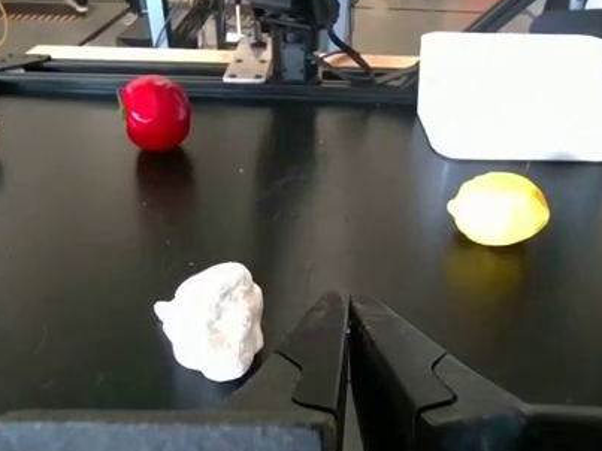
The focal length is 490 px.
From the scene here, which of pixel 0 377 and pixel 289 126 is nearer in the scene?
pixel 0 377

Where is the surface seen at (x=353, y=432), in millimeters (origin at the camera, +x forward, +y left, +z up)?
(231, -25, -100)

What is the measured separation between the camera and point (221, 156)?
454mm

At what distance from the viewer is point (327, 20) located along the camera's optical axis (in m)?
0.536

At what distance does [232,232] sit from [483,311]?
0.182 m

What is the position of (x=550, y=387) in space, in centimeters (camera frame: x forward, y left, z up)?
(25.3, -13.3, -8.6)

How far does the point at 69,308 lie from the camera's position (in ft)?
0.969

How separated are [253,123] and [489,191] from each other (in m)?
0.261

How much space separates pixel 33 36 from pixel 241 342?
3.806m

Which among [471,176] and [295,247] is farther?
[471,176]

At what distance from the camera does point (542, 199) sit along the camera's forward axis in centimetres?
34.3

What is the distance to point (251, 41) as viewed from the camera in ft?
2.199

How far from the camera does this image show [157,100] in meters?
0.428

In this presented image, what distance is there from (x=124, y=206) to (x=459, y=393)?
0.361 m

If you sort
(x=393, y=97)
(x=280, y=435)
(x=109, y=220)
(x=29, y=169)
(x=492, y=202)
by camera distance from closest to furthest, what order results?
(x=280, y=435) < (x=492, y=202) < (x=109, y=220) < (x=29, y=169) < (x=393, y=97)

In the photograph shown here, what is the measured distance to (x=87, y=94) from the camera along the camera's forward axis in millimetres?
565

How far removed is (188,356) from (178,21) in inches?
72.04

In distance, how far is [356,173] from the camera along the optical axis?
0.429 m

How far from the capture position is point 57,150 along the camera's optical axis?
45.7cm

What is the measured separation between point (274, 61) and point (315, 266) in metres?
0.328

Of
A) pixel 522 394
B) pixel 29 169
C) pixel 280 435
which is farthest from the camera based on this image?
pixel 29 169

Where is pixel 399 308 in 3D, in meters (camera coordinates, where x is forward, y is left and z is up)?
(0.299, -0.061, -0.051)
